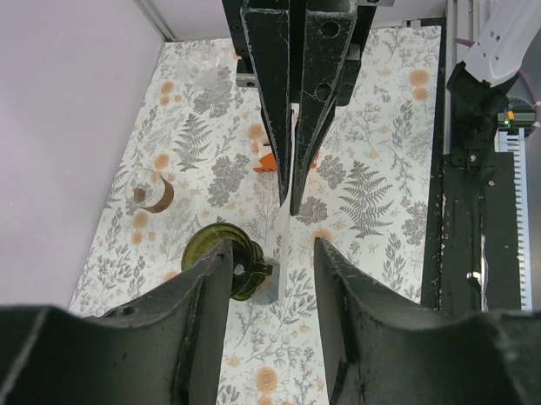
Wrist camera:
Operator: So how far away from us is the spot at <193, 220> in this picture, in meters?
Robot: Around 0.731 meters
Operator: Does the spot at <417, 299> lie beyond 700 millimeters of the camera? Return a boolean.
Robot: False
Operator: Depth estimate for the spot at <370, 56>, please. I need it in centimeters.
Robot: Around 74.0 centimeters
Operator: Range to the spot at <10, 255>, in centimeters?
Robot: Around 63.5 centimeters
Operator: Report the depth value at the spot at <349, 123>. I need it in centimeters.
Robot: Around 69.8 centimeters
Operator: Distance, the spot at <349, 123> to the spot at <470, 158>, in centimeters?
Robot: Around 23.4 centimeters
